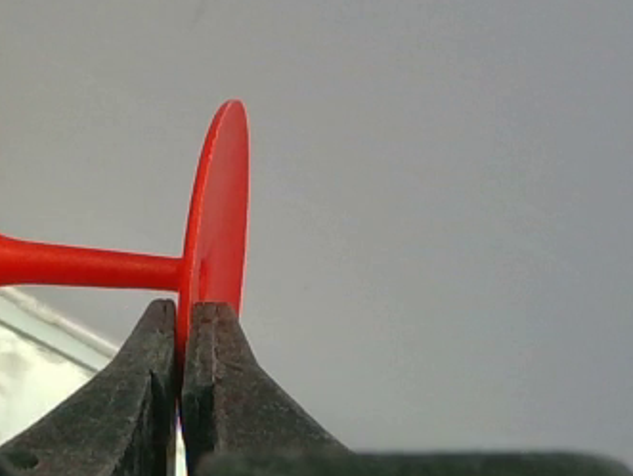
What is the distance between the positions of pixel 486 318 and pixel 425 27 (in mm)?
222

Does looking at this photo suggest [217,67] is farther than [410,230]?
No

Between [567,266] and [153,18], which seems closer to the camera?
[153,18]

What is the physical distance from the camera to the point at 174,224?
54.1cm

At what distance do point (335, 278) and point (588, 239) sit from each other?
16.6 cm

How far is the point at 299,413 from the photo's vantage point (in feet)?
0.299

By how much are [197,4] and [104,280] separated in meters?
0.303

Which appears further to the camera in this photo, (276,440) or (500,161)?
(500,161)

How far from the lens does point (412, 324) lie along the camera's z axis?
559 millimetres

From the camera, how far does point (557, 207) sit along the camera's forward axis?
466 millimetres

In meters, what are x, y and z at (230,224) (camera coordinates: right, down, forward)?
(-0.020, -0.003, 0.170)

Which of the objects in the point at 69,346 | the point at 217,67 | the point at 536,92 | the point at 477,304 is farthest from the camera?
the point at 69,346

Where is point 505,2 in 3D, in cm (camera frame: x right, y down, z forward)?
(9.4, -11.8, 38.8)

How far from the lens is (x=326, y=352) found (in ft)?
1.965

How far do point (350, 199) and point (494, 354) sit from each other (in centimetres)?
16.6

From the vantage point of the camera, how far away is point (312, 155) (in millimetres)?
476

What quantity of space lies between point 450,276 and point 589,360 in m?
0.118

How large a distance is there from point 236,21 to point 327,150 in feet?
0.321

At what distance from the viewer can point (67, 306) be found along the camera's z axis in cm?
62.9

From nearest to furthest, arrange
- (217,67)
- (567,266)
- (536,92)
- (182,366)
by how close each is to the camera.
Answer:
(182,366) → (536,92) → (217,67) → (567,266)

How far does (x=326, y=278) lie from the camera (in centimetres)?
54.5

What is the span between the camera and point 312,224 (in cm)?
51.4

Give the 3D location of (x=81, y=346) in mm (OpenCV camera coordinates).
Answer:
(-201, 93, 625)
